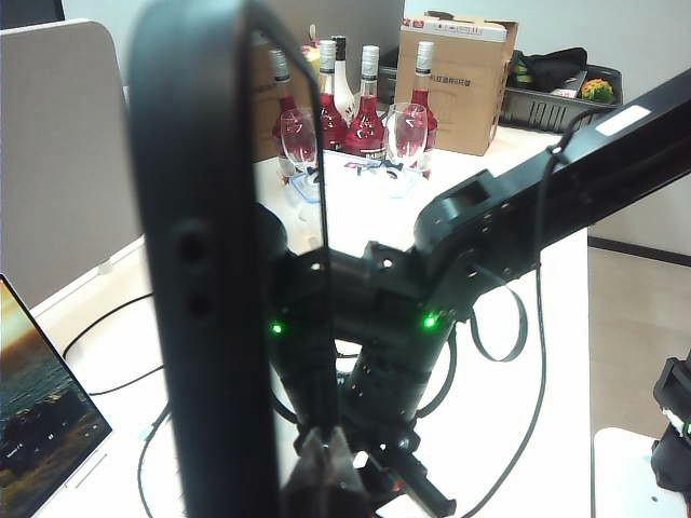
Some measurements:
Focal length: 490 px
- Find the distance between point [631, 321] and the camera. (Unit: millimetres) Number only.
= 1876
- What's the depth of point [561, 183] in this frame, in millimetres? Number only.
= 309
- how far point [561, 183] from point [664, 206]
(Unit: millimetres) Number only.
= 2166
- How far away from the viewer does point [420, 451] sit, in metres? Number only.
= 0.519
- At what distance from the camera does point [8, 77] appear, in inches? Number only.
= 21.2
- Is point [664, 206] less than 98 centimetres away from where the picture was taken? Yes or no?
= no
